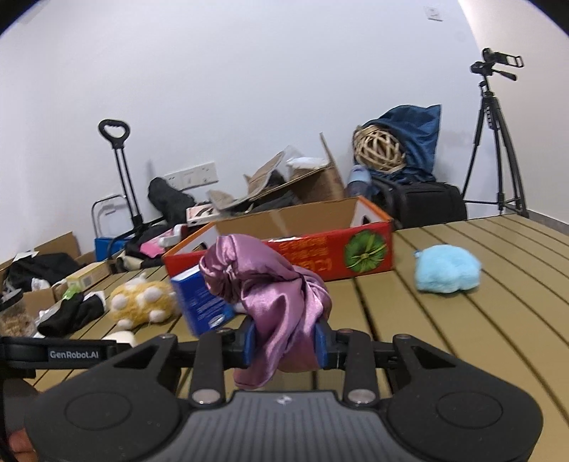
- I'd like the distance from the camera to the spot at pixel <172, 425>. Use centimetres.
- That's 4.3cm.
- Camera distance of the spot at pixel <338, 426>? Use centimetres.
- Maybe 4.6cm.
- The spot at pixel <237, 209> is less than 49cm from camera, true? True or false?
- false
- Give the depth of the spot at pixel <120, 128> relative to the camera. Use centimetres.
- About 90.3cm.
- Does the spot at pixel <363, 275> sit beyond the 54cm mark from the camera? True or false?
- false
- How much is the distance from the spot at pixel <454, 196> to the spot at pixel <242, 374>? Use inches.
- Around 31.4in.
